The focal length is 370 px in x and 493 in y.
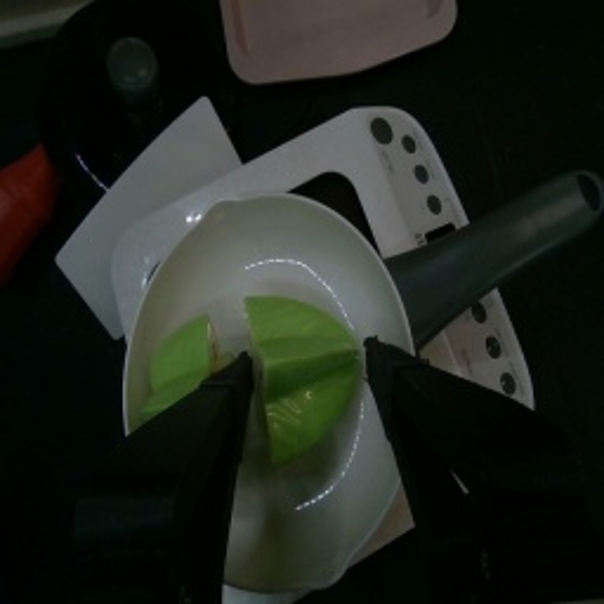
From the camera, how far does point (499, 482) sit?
7.1 centimetres

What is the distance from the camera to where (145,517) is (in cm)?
6.9

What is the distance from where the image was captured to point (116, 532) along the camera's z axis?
0.225 feet

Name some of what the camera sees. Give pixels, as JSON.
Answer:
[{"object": "starfruit", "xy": [274, 378]}, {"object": "white pan", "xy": [357, 508]}]

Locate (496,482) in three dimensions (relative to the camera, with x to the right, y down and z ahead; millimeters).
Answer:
(38, 26, 71)

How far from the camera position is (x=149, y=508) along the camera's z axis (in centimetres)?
6.9

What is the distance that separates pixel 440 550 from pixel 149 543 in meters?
0.07

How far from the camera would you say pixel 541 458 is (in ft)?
0.24

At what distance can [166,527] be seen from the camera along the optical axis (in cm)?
6.9

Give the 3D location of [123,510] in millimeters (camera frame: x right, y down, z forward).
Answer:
(-34, 29, 69)

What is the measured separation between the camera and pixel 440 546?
0.10m

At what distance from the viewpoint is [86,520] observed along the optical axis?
0.07 m
